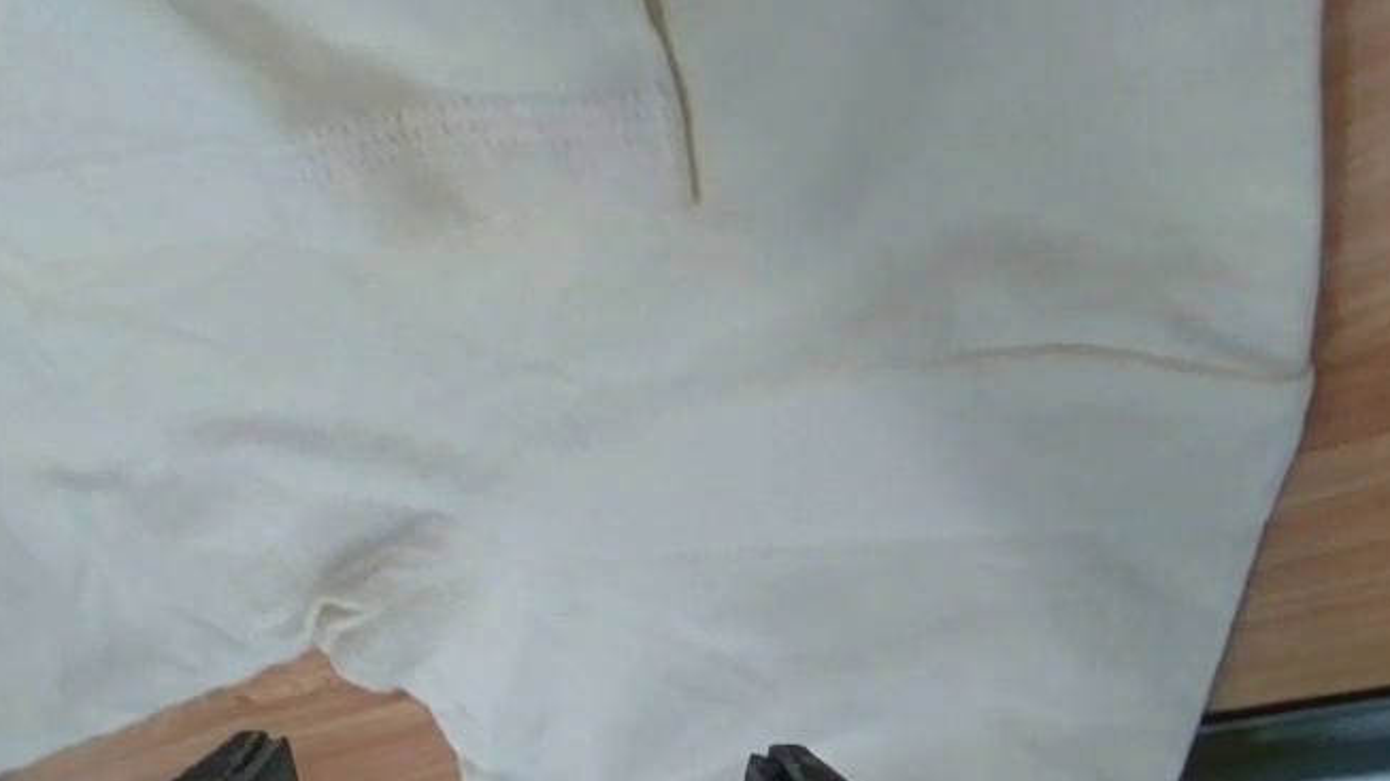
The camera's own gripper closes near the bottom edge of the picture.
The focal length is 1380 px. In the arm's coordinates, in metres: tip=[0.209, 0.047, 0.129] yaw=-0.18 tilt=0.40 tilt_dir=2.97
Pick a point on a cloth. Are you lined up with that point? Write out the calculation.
Cloth: at (520, 260)
Going straight down, the gripper lands at: (808, 162)
Error right in the picture ≈ -0.050 m
Error up in the picture ≈ -0.032 m
Picture right, in the arm's axes = (cos(yaw), sin(yaw)) = (cos(-0.18), sin(-0.18)) = (0.984, -0.179)
Picture up, in the arm's axes = (-sin(yaw), cos(yaw)) = (0.179, 0.984)
Move = error right * picture right + error up * picture up = -0.050 * (0.984, -0.179) + (-0.032) * (0.179, 0.984) = (-0.055, -0.023) m
Target = tip + move = (0.209, 0.047) + (-0.055, -0.023) = (0.154, 0.024) m
Distance to move = sqrt((-0.055)^2 + (-0.023)^2) = 0.060 m
Lined up (within 0.02 m)? 0.060 >= 0.02, so no
